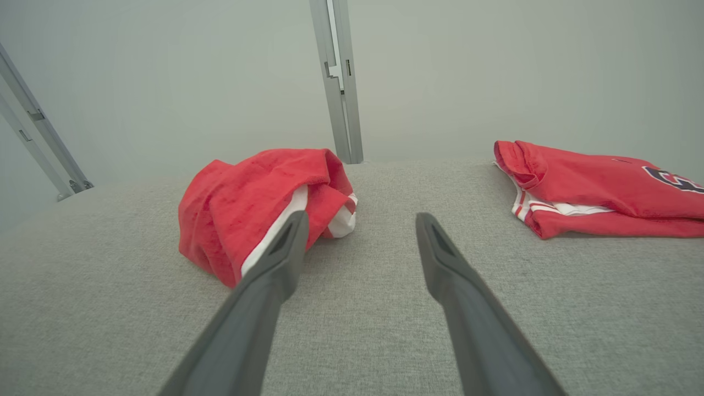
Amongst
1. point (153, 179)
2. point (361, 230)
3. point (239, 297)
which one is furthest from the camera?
point (153, 179)

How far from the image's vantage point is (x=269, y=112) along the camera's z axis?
0.745 m

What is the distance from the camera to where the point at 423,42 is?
60.7 centimetres

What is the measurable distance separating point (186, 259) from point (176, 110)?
2.205 ft

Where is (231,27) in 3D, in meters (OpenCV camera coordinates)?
(-0.290, -0.407, 0.646)

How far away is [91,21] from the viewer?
0.678 m

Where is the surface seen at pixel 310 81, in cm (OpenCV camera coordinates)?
(-10.4, -29.2, 68.8)

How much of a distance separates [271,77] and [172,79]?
0.290m

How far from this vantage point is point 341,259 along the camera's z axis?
0.848ft

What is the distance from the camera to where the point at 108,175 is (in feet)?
3.102

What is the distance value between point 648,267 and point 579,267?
57 mm

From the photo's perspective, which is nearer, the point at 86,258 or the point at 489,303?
the point at 489,303

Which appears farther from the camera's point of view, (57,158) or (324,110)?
(57,158)

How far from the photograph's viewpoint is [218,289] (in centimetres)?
24.8

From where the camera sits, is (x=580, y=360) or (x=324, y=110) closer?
(x=580, y=360)

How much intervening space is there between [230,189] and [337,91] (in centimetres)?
53.9

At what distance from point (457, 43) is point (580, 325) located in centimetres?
60.3

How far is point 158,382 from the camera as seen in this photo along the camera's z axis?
0.189 metres

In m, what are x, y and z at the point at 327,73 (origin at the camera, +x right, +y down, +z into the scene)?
(-0.060, -0.304, 0.673)

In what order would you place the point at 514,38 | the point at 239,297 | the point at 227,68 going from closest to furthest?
the point at 239,297, the point at 514,38, the point at 227,68

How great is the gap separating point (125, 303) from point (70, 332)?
0.049 meters

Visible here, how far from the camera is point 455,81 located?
64.0cm

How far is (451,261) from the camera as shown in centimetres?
8.4
